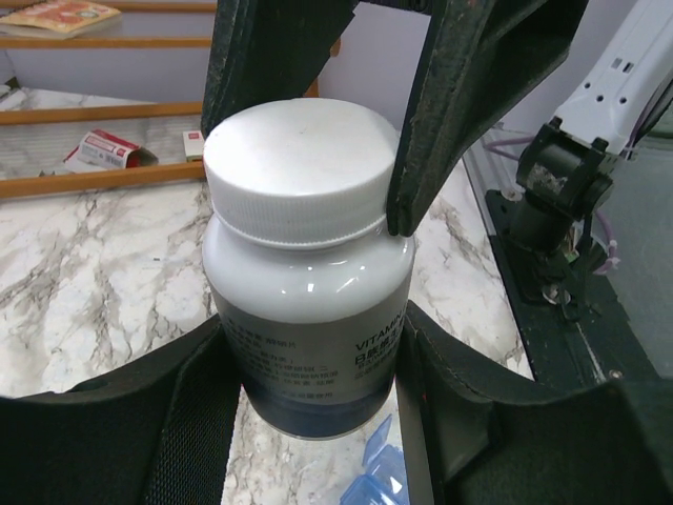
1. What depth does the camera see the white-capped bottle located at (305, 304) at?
Somewhere near 80 mm.
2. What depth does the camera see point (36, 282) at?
Somewhere near 385 mm.
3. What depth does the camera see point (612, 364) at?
Somewhere near 388 mm.
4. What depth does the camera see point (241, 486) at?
Somewhere near 284 mm.
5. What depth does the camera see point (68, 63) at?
Somewhere near 654 mm.
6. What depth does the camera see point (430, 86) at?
Somewhere near 72 mm.
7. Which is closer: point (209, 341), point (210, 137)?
Point (210, 137) is closer.
